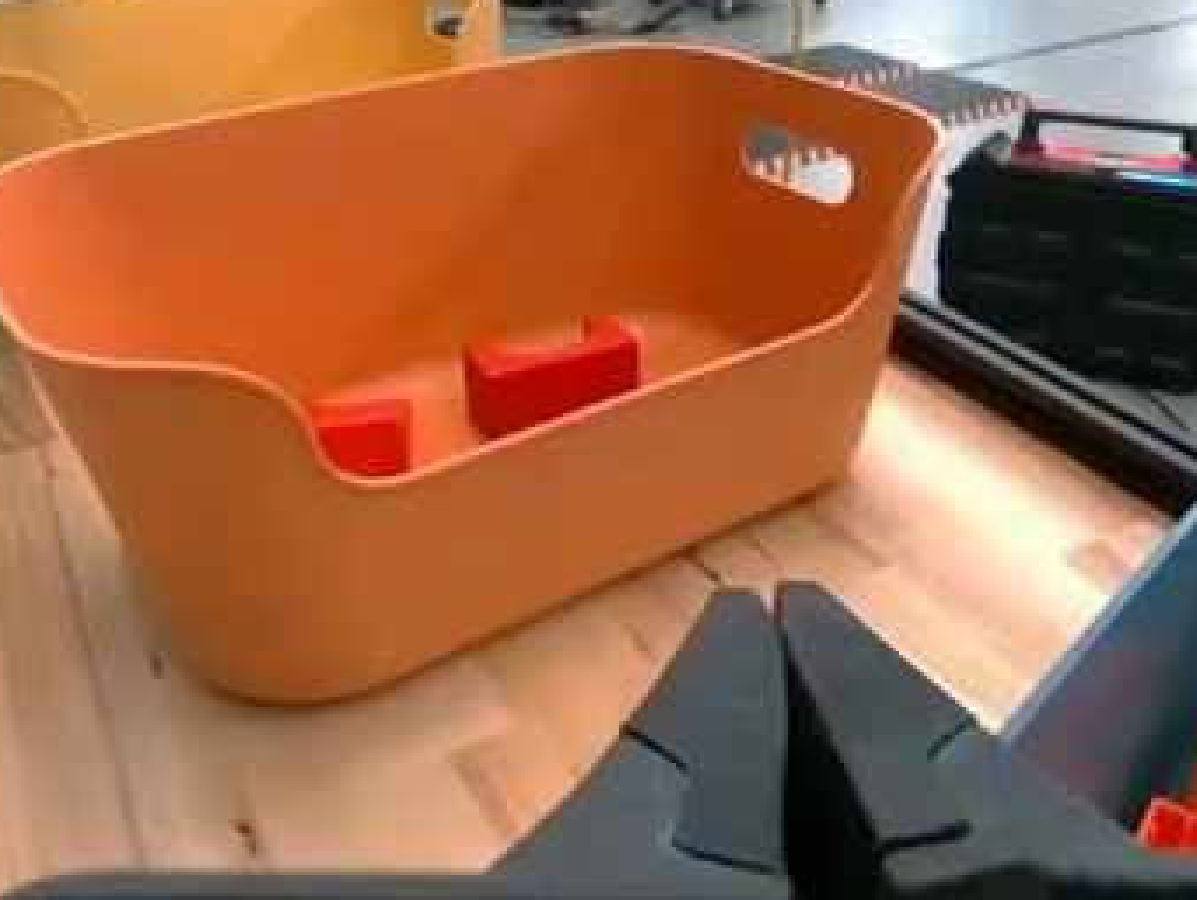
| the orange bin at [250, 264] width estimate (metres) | 0.24 |
